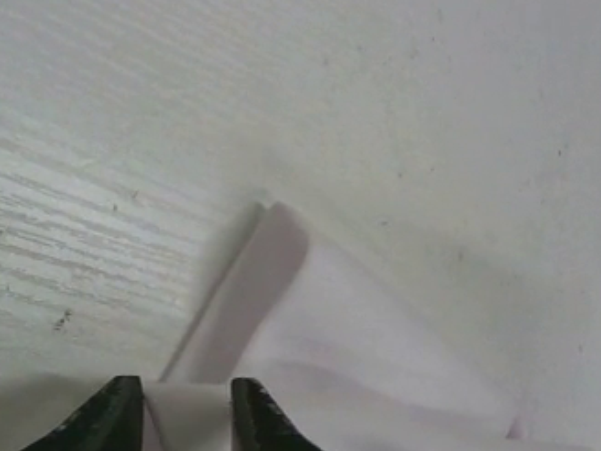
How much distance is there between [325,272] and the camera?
7.26 inches

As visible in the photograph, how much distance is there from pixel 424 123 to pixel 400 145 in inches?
0.56

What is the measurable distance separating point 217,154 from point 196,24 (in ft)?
0.103

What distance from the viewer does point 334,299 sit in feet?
0.610

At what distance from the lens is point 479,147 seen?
0.262 m

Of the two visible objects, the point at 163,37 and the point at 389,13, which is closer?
the point at 163,37

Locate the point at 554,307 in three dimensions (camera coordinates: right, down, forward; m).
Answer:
(0.100, 0.033, 0.297)

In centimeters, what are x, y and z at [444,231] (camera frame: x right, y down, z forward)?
(4.7, 0.3, 24.7)

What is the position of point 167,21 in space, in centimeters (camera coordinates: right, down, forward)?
(-3.1, -4.8, 17.2)

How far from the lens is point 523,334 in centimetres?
28.0

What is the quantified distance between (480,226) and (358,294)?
0.086 metres

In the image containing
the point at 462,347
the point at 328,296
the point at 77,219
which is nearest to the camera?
the point at 77,219

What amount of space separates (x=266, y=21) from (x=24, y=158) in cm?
7.9

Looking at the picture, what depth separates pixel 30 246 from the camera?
14.4cm

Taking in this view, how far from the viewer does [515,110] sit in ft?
0.915

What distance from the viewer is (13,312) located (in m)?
0.141

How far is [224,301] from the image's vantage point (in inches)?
6.97

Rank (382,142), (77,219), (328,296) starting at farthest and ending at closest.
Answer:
(382,142), (328,296), (77,219)

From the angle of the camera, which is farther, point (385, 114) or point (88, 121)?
point (385, 114)

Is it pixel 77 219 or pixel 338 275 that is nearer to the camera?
pixel 77 219

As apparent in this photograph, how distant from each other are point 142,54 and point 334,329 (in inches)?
3.25

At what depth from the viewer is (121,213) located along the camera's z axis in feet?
0.526

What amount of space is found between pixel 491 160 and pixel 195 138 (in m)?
0.130
